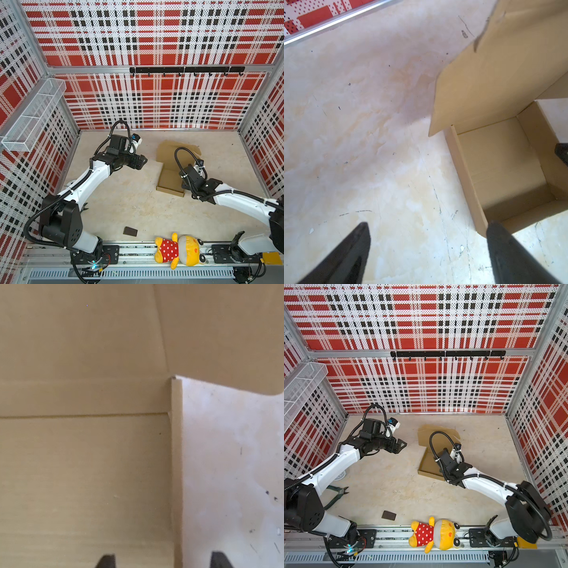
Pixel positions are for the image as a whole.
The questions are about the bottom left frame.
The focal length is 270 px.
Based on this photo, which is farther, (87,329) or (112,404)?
(112,404)

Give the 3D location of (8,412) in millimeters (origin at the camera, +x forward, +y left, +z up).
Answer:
(183, 88, 9)

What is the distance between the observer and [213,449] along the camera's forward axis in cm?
16.6

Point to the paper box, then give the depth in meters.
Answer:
(62, 477), 0.179 meters

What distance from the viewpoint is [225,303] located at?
0.207ft

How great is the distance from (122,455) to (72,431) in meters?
0.04

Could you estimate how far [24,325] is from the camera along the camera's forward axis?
85 mm

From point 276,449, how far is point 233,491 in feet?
0.12

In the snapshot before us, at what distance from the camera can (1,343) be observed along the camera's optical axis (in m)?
0.10

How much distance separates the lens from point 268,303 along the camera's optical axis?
59 millimetres

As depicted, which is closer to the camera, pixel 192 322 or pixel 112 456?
pixel 192 322

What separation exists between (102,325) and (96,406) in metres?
0.09

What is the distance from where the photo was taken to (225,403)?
171 mm

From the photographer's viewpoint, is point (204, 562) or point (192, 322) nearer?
point (192, 322)

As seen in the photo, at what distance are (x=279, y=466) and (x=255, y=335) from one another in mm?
111

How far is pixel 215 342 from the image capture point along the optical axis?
80 millimetres

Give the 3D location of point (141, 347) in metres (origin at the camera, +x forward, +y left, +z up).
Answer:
(0.094, 0.000, 0.026)

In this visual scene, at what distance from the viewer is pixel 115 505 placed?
0.17m
